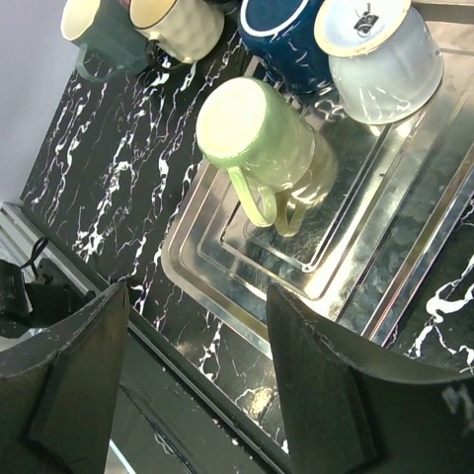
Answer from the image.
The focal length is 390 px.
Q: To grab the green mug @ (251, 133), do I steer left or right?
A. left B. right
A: B.
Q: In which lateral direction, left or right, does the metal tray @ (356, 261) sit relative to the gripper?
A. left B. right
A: B.
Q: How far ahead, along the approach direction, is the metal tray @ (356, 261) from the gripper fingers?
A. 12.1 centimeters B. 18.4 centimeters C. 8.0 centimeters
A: A.
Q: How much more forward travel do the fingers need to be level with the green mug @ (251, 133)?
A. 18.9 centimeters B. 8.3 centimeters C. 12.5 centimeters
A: A.
